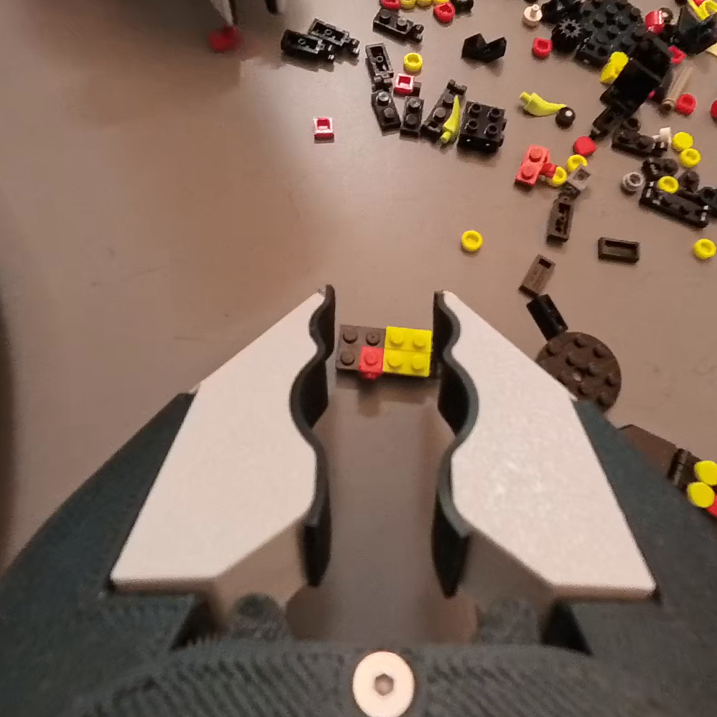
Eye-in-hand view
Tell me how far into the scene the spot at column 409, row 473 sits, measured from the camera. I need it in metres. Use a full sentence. The range from the camera to the spot at column 409, row 473 is 0.173 metres.
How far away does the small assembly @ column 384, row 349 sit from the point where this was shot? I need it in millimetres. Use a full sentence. The small assembly @ column 384, row 349 has a depth from the camera of 173 millimetres.
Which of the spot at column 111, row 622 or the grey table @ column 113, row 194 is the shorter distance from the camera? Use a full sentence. For the spot at column 111, row 622 versus the grey table @ column 113, row 194, closer to the camera is the spot at column 111, row 622.
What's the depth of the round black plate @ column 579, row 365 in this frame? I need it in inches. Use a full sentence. The round black plate @ column 579, row 365 is at a depth of 7.0 inches.
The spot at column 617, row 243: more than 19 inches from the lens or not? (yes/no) No.
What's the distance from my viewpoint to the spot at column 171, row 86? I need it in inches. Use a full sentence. From the lens, the spot at column 171, row 86 is about 8.0 inches away.
